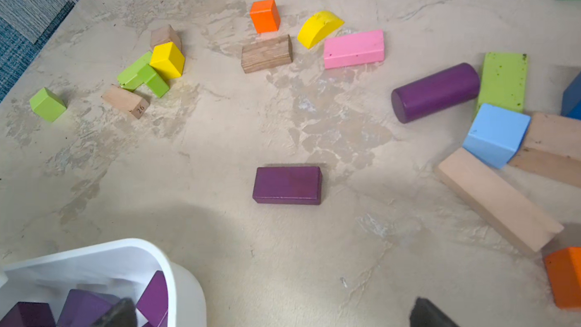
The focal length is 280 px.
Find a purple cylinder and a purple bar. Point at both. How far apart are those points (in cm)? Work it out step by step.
Purple cylinder: pixel (440, 91), depth ~ 22.7 cm
Purple bar: pixel (283, 184), depth ~ 24.7 cm
Gap in the image plane ~ 14.7 cm
Depth gap = 24.7 - 22.7 = 2.0 cm
Straight-line distance = sqrt(gap in the image plane**2 + depth gap**2) = sqrt(14.7**2 + 2.0**2) = 14.8 cm
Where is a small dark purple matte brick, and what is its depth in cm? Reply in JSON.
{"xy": [26, 325], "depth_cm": 24.4}
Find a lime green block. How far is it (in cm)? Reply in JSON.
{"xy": [48, 106], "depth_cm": 40.8}
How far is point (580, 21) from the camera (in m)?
0.25
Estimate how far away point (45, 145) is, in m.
0.40
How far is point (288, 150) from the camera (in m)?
0.28
